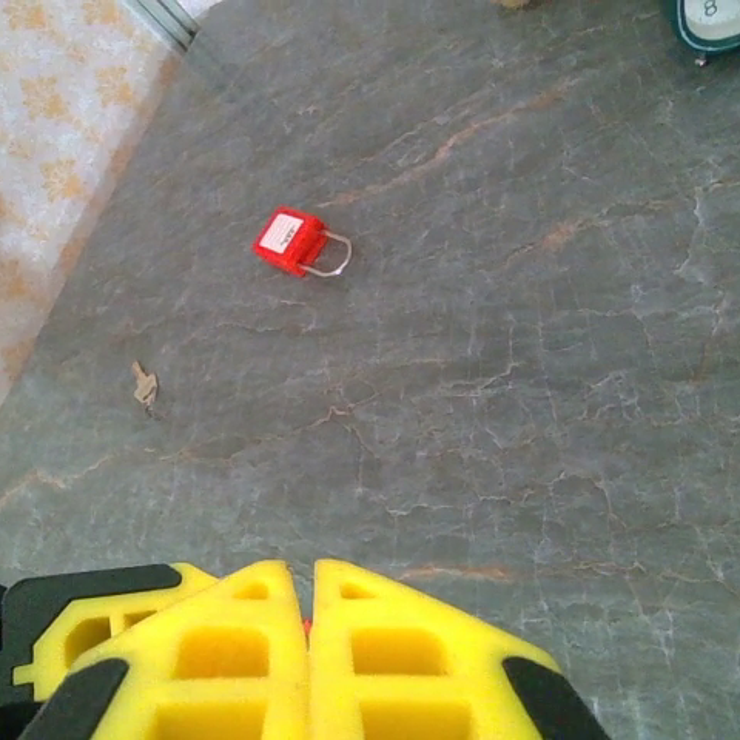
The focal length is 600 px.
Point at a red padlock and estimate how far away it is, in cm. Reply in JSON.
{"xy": [293, 238], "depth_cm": 40.6}
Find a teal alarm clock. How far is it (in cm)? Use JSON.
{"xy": [714, 26], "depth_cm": 27.0}
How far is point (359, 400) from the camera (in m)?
0.34
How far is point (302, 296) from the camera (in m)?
0.41
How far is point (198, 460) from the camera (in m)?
0.40
